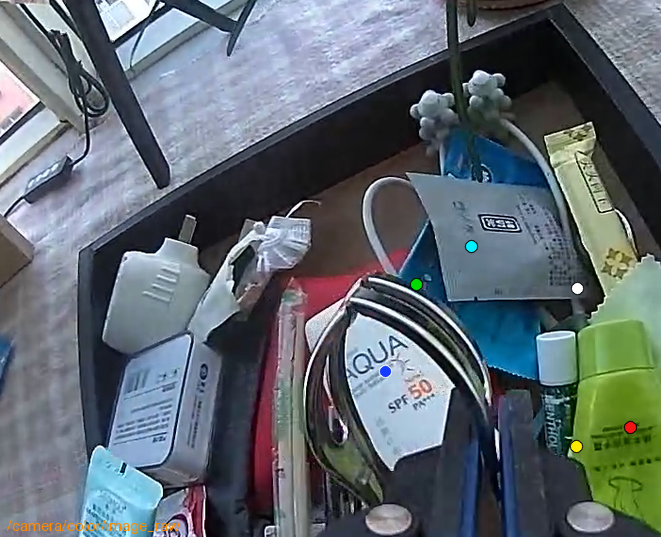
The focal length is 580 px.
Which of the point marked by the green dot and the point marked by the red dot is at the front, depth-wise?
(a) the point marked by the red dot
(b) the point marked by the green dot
a
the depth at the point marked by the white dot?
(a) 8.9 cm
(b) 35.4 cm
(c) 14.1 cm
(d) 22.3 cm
d
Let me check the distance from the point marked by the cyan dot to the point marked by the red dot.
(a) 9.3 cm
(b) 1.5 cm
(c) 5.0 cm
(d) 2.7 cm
a
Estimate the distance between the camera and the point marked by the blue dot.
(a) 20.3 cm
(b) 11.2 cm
a
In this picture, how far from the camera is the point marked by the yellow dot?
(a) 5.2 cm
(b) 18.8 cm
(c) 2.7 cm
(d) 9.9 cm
b
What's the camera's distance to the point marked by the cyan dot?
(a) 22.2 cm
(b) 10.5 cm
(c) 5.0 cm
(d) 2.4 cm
a
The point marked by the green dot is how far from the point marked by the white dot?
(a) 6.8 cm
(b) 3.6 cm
a
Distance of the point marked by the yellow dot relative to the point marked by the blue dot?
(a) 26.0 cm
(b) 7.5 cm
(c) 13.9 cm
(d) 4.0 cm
b
